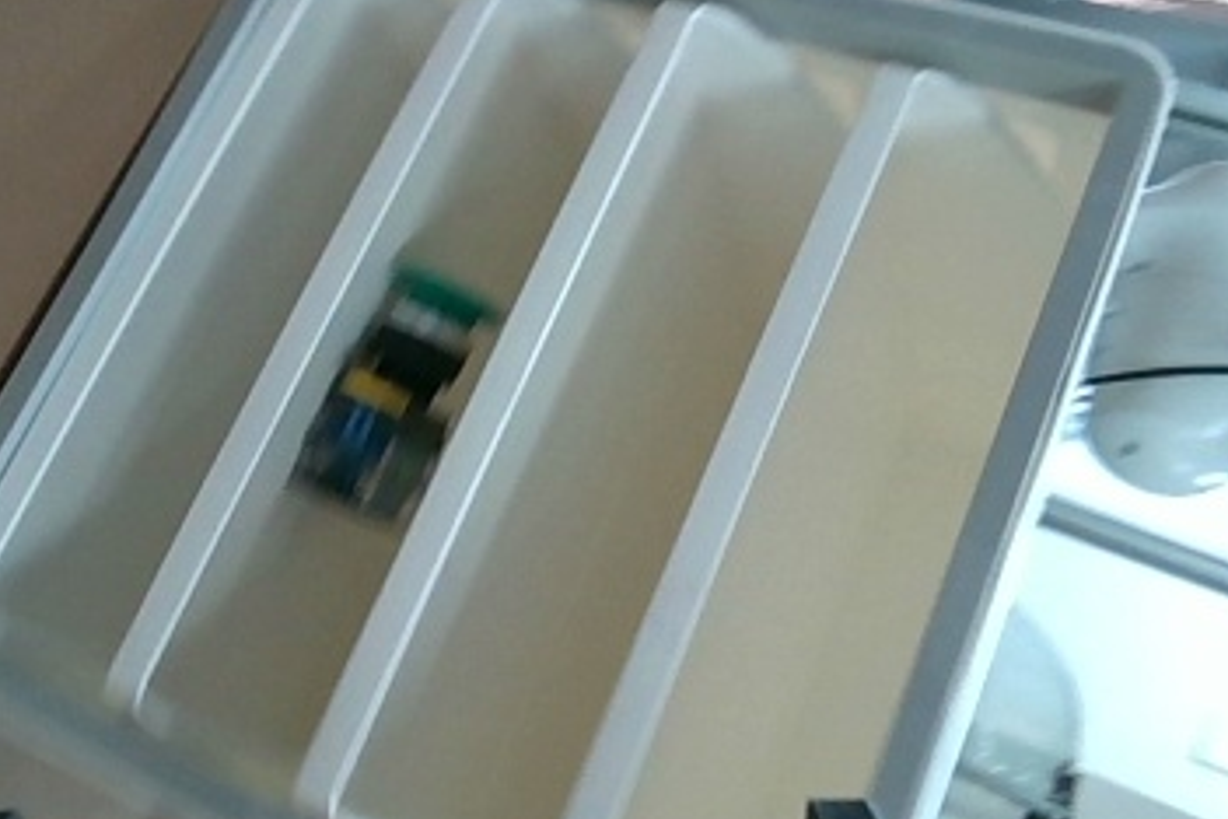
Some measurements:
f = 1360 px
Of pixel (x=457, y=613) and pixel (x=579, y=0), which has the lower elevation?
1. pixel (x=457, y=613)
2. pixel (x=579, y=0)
2
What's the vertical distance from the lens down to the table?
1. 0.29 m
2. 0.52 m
1
